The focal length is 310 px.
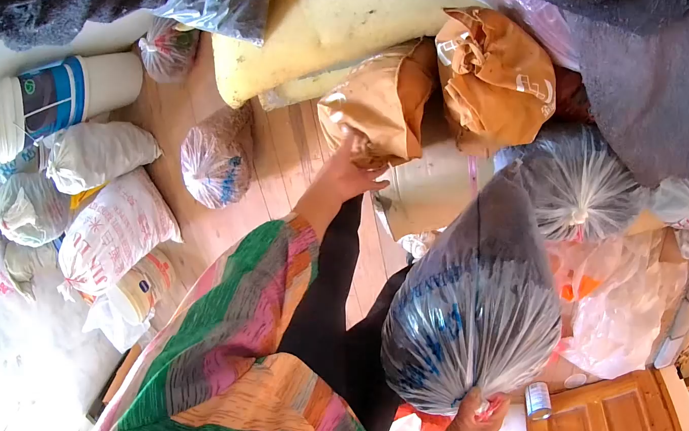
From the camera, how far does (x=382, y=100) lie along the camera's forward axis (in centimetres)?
46.8

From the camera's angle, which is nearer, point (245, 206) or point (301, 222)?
point (301, 222)

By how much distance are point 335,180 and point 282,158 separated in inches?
25.15

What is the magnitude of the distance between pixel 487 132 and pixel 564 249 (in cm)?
65.3

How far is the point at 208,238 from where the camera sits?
1.39m

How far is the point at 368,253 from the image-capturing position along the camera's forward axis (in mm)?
1166

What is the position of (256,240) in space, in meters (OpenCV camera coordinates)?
(-0.106, 0.028, 0.366)

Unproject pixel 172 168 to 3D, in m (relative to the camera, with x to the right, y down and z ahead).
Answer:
(-0.799, -0.224, 1.278)

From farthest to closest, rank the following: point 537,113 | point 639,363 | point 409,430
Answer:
point 409,430, point 639,363, point 537,113

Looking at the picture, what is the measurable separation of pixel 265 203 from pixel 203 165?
0.33 metres

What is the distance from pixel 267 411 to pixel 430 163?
1.830 ft

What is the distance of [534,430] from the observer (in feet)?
3.33

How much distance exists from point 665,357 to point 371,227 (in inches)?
68.52

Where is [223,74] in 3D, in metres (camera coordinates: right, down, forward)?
(-0.262, -0.298, 0.579)

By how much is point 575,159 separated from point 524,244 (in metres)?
0.23

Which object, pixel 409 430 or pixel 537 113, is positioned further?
pixel 409 430

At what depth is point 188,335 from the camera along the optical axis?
20.6cm

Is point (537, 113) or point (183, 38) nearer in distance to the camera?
point (537, 113)

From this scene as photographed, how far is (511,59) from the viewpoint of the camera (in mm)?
343

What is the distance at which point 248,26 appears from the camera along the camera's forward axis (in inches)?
19.09

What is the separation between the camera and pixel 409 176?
2.129ft

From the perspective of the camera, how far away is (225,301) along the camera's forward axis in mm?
268

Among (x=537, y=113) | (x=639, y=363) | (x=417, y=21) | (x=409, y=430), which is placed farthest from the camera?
(x=409, y=430)
